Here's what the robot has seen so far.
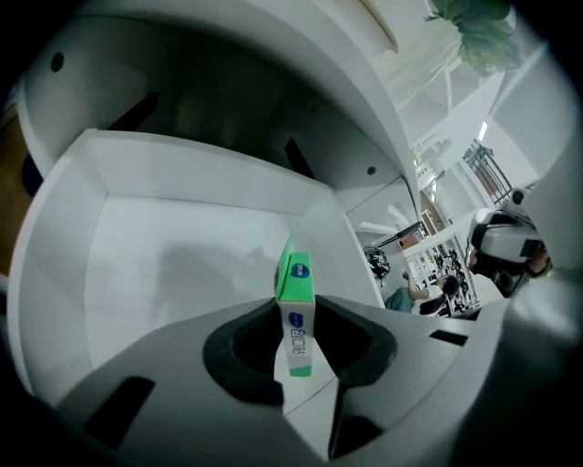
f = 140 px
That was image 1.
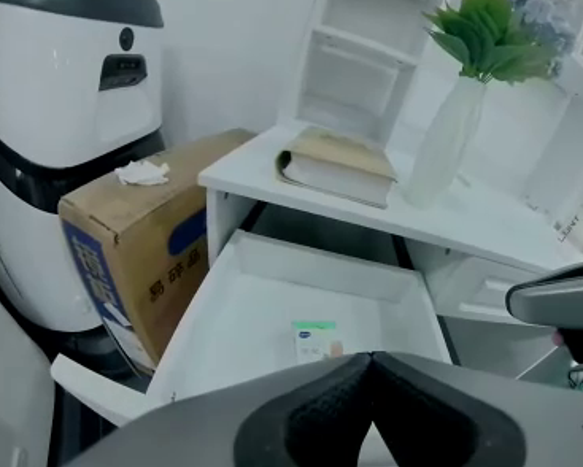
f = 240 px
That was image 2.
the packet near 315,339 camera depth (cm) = 33
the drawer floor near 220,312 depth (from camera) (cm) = 36
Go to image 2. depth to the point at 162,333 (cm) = 49
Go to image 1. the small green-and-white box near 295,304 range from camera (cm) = 8
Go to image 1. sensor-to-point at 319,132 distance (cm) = 28
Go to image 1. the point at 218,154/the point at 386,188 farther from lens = point at 386,188
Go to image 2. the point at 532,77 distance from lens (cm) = 19
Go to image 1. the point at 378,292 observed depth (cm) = 16
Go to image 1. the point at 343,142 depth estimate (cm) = 23
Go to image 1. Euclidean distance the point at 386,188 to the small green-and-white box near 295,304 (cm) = 21
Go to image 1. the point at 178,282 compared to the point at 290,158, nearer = point at 178,282
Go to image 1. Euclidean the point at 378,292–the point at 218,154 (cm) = 26
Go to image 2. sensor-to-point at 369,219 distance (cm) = 29
